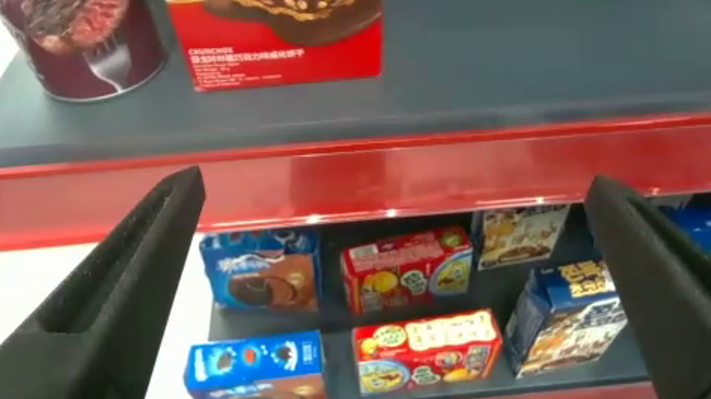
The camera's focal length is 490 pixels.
### Work out how far pixel (305, 163) is from the camera's viewpoint. Answer in cm. Tell me briefly.
Close to 20.3 centimeters.

### Give me the range from the camera to pixel (464, 190). Answer in cm. Tell me briefly.
21.8 centimeters, roughly.

### If you stretched a string from pixel (464, 190) straight to pixel (305, 163), how long would it be, in cm? Tell me briefly.
7.1 centimeters or so.

